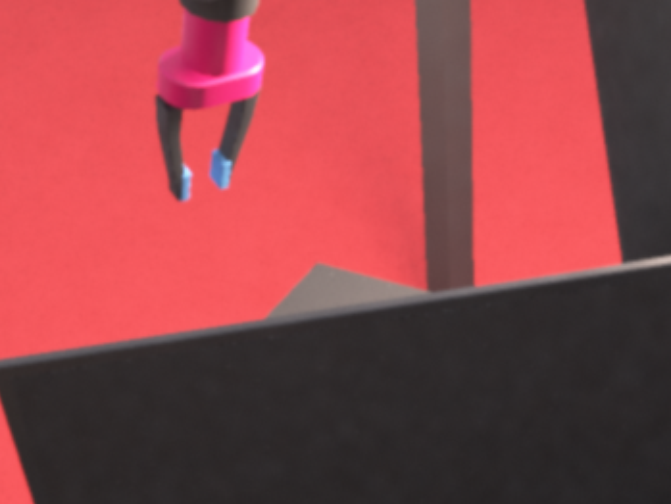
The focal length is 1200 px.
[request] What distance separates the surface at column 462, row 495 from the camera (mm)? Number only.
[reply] 767
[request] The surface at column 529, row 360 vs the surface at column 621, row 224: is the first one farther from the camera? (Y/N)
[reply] N
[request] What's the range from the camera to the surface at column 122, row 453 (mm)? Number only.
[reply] 704
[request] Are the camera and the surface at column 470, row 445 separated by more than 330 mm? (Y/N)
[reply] Y
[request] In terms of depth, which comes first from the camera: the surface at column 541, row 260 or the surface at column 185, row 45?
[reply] surface at column 185, row 45
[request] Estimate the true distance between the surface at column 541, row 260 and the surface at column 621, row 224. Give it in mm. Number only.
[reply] 1980
